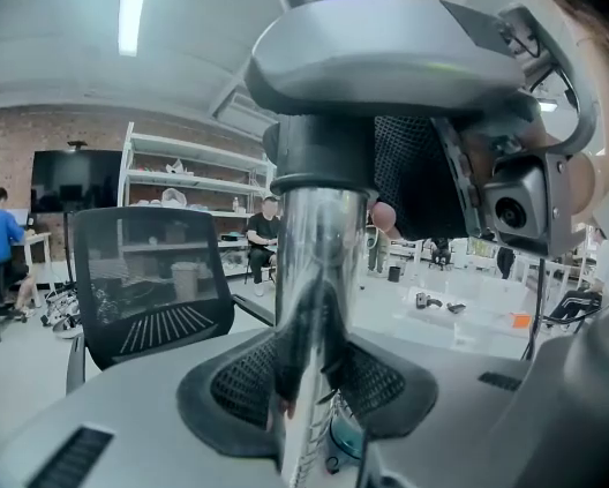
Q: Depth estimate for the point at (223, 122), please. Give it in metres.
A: 2.683 metres
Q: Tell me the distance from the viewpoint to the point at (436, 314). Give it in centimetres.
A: 112.1 centimetres
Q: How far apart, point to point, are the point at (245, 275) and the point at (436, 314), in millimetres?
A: 2795 millimetres
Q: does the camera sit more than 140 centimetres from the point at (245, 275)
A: yes
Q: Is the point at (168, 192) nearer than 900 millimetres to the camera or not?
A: no
